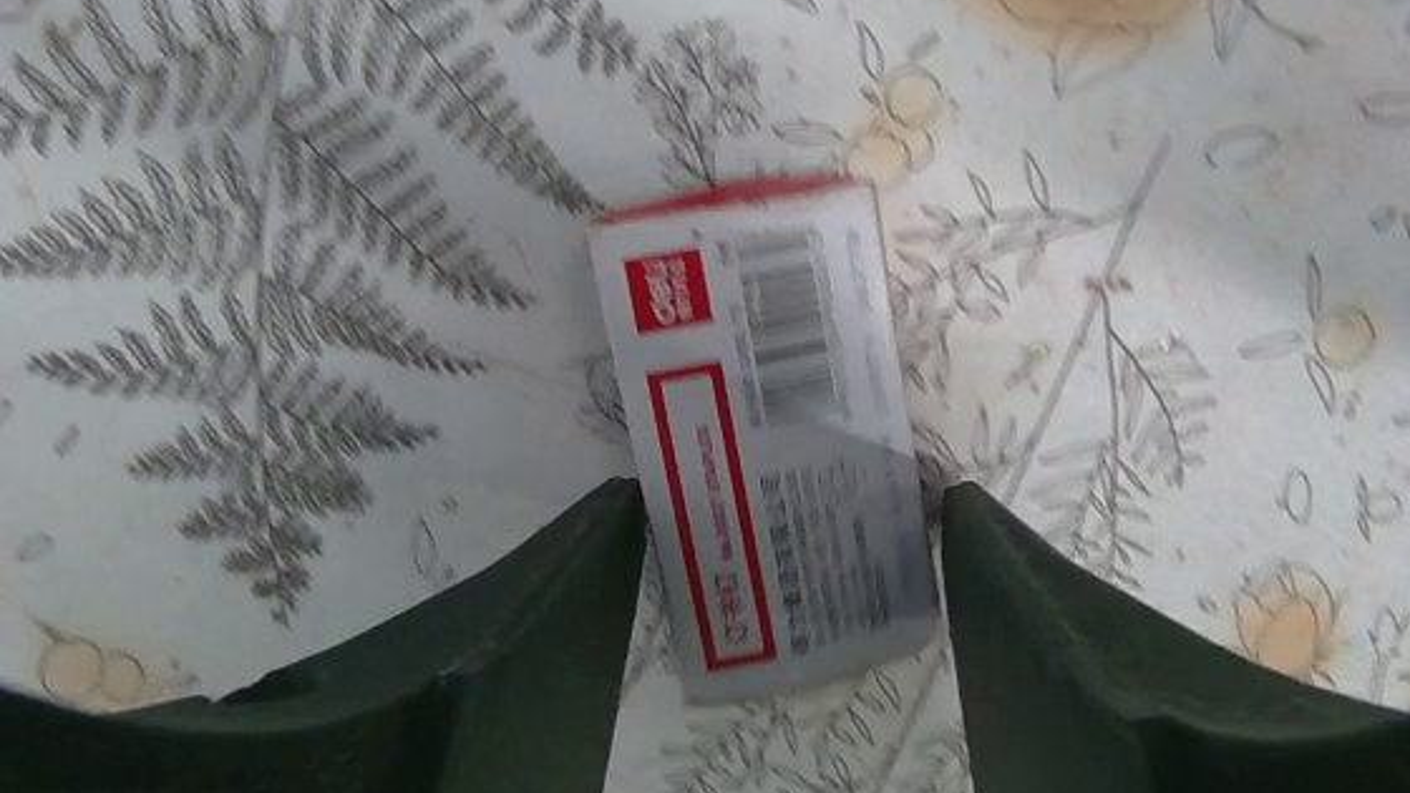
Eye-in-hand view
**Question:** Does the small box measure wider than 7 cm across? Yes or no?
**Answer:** No

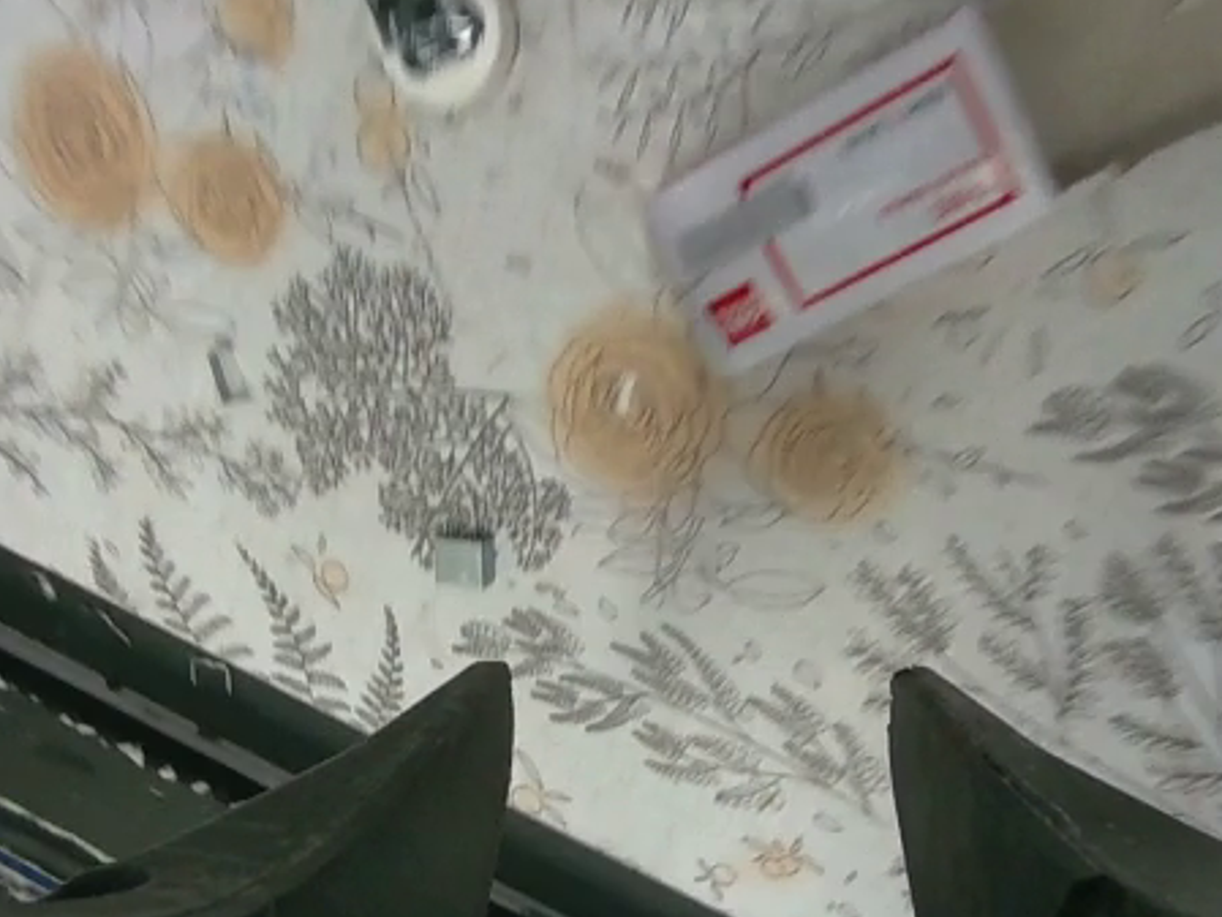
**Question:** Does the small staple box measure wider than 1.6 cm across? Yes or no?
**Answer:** Yes

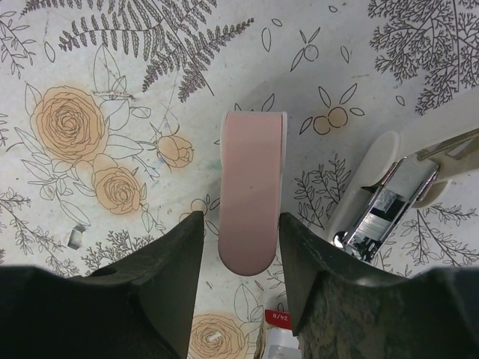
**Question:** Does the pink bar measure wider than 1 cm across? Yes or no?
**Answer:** Yes

